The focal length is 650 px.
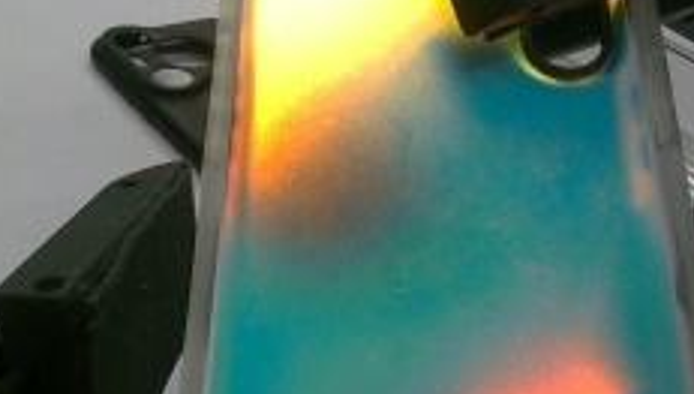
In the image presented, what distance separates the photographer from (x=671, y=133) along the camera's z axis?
87 millimetres

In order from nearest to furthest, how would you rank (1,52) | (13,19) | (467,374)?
(467,374)
(1,52)
(13,19)

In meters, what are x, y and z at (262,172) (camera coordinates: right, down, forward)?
(-0.012, -0.003, 0.092)

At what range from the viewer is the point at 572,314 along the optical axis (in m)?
0.082

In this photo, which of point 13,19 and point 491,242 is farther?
point 13,19

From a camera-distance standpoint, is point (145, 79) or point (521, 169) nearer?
point (521, 169)

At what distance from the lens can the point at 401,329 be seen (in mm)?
84

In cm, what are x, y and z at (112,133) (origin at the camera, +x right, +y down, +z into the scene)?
(-9.5, -2.6, 27.0)

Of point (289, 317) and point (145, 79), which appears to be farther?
point (145, 79)

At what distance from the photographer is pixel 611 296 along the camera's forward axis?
82 mm

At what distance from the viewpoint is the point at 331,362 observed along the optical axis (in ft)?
0.274

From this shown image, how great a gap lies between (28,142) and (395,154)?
21.1 cm

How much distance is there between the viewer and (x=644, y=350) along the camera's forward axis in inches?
3.15

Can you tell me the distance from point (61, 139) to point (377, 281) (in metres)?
0.213

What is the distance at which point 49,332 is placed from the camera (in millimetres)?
68

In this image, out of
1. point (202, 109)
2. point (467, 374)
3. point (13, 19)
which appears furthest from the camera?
point (13, 19)

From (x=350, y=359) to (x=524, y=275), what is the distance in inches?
0.99

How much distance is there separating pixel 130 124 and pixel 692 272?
240mm

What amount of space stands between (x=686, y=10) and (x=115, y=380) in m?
0.137

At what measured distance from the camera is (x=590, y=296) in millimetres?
83

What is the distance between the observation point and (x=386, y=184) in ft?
0.295

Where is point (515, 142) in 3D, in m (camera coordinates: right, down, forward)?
(0.023, -0.008, 0.090)

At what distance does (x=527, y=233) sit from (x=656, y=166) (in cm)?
2.0
